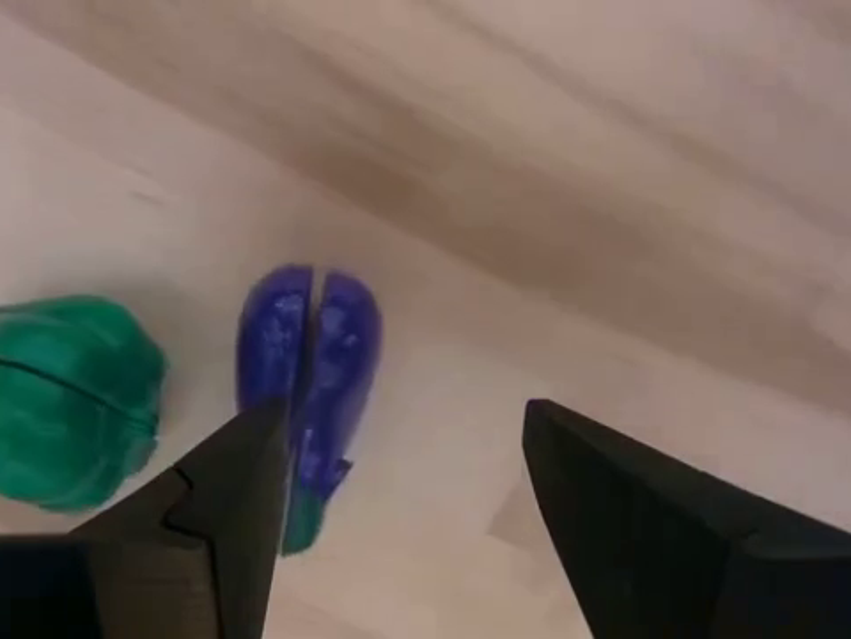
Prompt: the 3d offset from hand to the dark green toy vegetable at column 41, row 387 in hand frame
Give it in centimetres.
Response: 7.2 cm to the left, then 0.3 cm up, then 0.7 cm forward.

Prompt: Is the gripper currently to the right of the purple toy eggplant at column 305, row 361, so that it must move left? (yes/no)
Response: Yes.

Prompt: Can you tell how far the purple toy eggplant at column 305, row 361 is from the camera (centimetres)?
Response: Around 12.3 cm.

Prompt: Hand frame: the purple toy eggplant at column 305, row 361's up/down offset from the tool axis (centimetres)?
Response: 0.5 cm up.

